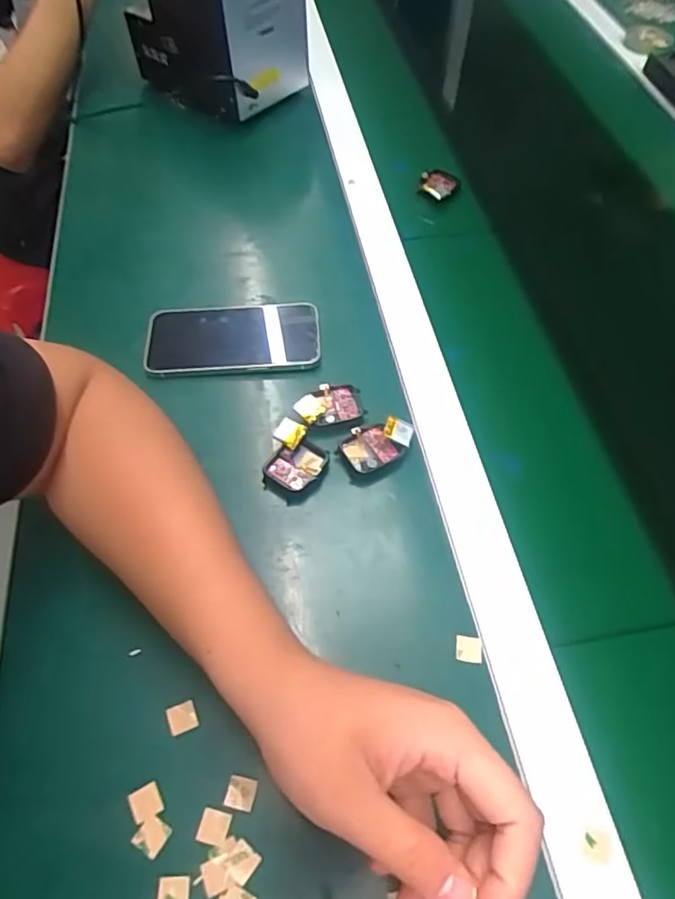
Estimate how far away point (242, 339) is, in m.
0.49
